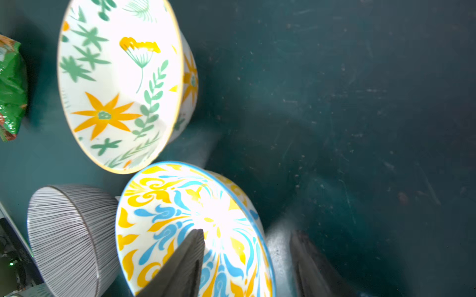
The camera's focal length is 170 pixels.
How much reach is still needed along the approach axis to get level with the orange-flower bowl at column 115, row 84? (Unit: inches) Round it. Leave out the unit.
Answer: 4
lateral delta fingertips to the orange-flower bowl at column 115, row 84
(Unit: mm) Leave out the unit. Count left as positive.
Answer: 114
